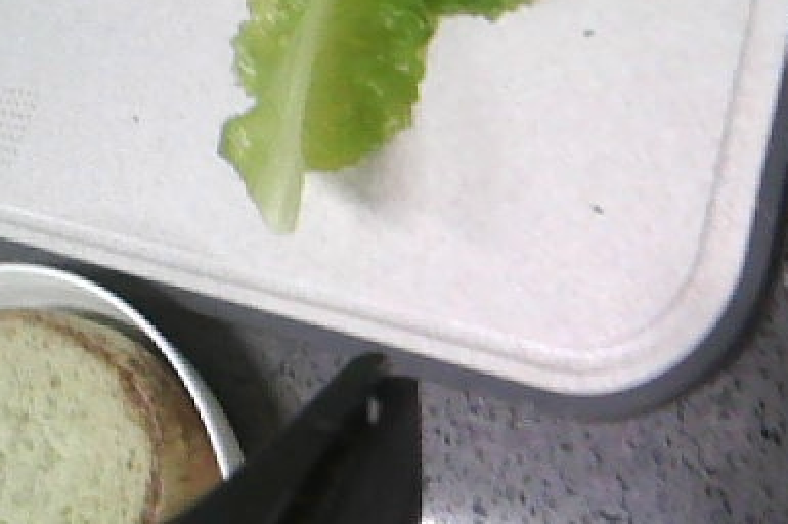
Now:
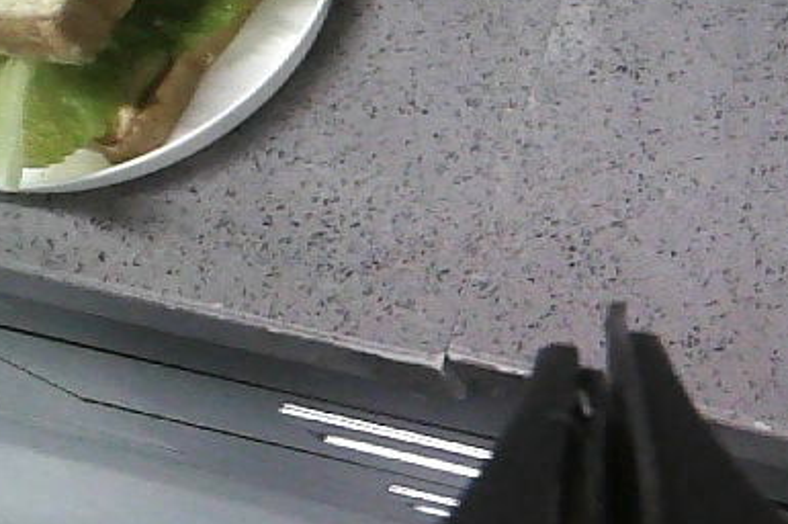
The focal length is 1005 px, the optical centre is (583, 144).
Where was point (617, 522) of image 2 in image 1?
on the gripper
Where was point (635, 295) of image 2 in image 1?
out of view
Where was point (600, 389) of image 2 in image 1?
on the gripper
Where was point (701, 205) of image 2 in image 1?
out of view
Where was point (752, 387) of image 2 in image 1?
out of view
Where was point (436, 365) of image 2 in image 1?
out of view
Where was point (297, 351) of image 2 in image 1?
out of view
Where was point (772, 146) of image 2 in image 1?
out of view
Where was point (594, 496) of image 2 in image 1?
on the gripper
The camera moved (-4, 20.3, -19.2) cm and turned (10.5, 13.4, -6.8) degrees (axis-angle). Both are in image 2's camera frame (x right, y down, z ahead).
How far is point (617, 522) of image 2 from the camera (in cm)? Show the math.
Match in image 1: it moves with the camera, so can't triangulate
Estimated depth ≈ 9.7 cm
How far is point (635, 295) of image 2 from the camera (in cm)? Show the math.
Match in image 1: out of view, so can't triangulate
Estimated depth ≈ 31.2 cm
